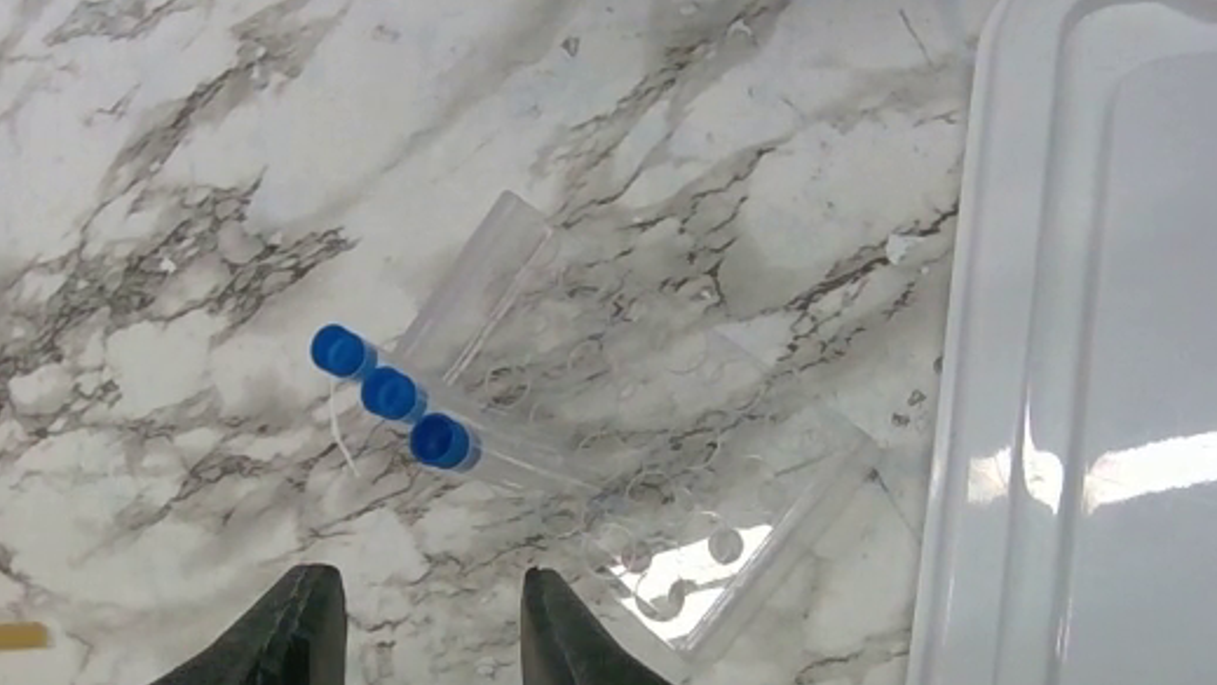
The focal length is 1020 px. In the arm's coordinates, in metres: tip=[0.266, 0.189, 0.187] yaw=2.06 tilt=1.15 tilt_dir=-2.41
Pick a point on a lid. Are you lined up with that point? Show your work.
Lid: pixel (1215, 99)
Going straight down, the gripper lands at: (729, 639)
Offset right in the image ≈ 0.135 m
Offset up in the image ≈ 0.132 m
Image right, in the arm's axes = (cos(yaw), sin(yaw)) = (cos(2.06), sin(2.06)) = (-0.470, 0.883)
Image up, in the arm's axes = (-sin(yaw), cos(yaw)) = (-0.883, -0.470)
Move = offset right × image right + offset up × image up = 0.135 × (-0.470, 0.883) + 0.132 × (-0.883, -0.470) = (-0.180, 0.057) m
Goal = tip + move = (0.266, 0.189) + (-0.180, 0.057) = (0.086, 0.246) m
Distance to move = √((-0.180)² + 0.057²) = 0.189 m
Lined up (within 0.02 m)? 0.189 ≥ 0.02, so no
